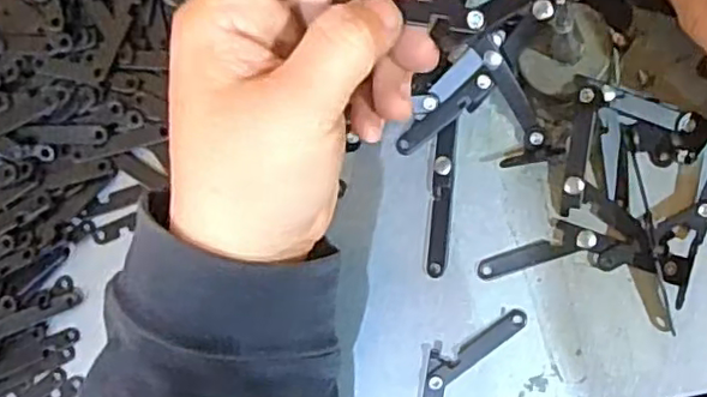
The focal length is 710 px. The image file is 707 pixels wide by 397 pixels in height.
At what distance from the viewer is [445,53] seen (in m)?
0.31

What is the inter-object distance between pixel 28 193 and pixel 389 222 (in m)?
0.17

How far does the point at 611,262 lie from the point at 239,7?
0.561 ft

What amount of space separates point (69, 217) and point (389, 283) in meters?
0.16

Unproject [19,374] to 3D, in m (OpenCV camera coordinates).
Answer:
(-0.158, 0.088, 0.376)

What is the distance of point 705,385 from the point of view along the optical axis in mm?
269

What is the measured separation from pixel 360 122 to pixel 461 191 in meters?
0.07

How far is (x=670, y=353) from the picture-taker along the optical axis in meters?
0.28

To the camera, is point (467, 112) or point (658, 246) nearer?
point (658, 246)

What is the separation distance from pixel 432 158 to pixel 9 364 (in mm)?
229

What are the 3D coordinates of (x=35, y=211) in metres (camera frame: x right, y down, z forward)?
(-0.145, 0.009, 0.373)

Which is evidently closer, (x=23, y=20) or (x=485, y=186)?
(x=485, y=186)

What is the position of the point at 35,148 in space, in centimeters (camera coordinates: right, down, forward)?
(-14.5, -2.1, 37.8)

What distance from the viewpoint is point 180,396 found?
0.855 ft

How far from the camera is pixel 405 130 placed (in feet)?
1.07

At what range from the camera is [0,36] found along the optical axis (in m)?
0.38

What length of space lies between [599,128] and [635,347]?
0.308 feet

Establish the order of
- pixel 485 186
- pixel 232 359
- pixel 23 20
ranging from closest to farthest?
1. pixel 232 359
2. pixel 485 186
3. pixel 23 20

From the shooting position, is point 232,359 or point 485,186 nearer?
point 232,359

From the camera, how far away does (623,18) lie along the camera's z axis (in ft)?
0.98

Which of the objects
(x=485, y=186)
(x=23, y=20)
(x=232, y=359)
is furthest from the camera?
(x=23, y=20)

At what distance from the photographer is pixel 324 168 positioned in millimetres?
238

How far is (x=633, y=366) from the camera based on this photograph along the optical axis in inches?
11.02
